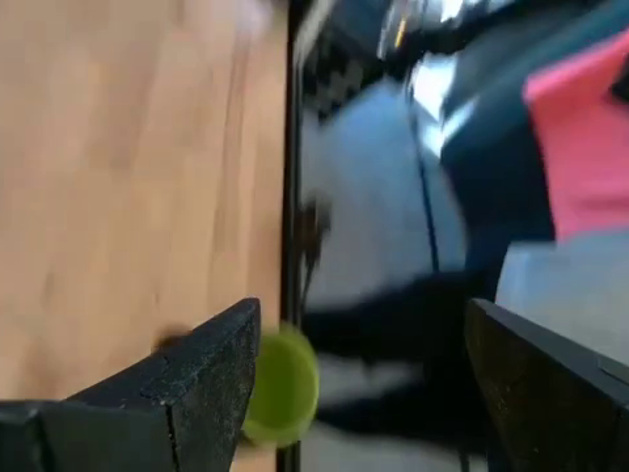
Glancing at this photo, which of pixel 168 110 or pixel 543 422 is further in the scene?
pixel 168 110

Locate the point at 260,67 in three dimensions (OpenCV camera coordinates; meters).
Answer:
(-0.082, -0.255, 0.647)

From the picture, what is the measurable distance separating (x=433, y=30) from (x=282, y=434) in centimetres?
76.0

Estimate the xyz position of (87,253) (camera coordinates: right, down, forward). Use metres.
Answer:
(-0.202, 0.016, 0.379)

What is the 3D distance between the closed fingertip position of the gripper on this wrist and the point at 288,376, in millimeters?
289

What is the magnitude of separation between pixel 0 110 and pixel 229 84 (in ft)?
0.928

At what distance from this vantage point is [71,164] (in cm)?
39.7

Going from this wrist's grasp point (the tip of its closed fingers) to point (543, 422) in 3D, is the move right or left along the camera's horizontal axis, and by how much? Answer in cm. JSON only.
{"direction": "right", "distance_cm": 2.8}

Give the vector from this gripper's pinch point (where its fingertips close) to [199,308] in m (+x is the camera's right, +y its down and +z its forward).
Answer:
(-0.130, 0.054, 0.327)

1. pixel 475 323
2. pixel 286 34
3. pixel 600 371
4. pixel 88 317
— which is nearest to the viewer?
pixel 600 371

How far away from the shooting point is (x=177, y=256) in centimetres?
43.9

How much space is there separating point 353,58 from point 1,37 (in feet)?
1.942

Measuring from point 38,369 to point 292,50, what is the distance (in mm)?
600

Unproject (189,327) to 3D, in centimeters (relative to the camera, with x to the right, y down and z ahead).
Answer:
(-12.4, 9.0, 42.1)

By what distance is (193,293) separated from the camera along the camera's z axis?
436 millimetres

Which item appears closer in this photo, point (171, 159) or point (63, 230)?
point (63, 230)

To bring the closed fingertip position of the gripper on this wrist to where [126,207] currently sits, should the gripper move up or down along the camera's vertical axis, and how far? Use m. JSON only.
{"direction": "up", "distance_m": 0.048}

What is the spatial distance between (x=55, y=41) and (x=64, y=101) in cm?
6.9

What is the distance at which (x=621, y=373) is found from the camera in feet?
0.215

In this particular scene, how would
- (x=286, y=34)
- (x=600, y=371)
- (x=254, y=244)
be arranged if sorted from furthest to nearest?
(x=286, y=34), (x=254, y=244), (x=600, y=371)

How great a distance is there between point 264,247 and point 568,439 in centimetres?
46.9

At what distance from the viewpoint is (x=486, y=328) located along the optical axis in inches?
3.63

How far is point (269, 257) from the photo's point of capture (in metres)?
0.524

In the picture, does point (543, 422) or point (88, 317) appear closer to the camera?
point (543, 422)

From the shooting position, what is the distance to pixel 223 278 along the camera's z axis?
467 millimetres

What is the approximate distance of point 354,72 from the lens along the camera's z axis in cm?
85.8

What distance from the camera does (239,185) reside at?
0.532m
